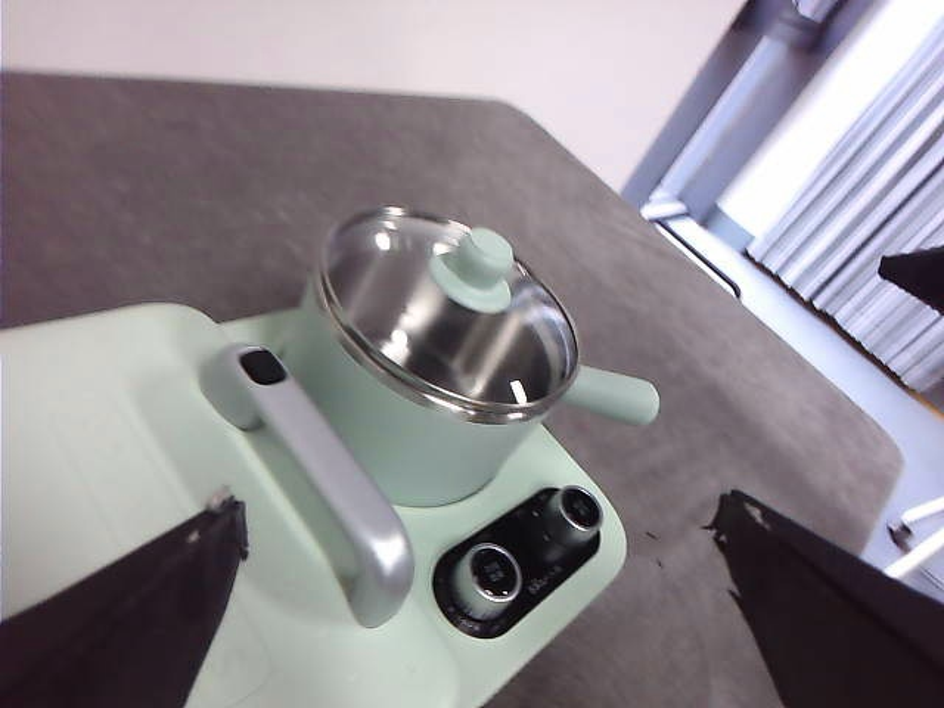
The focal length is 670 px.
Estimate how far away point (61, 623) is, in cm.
8.1
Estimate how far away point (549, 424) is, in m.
0.57
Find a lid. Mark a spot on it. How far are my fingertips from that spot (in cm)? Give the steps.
Where the fingertips would meet: pixel (488, 515), depth ≈ 12.3 cm
Lid: pixel (431, 301), depth ≈ 35.5 cm
Ahead = object depth − fingertip depth = 35.5 − 12.3 = 23.2 cm
Right of the fingertips ≈ -2.8 cm
Down from the fingertips ≈ -5.8 cm
Distance = √(ahead² + right² + down²) = √(23.2² + (-2.8)² + (-5.8)²) = 24.1 cm
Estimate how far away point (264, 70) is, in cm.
75.5
